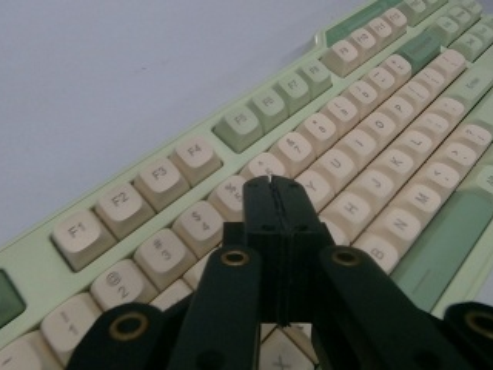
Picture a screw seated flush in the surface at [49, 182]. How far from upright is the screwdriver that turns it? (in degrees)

0°

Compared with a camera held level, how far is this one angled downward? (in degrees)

55°

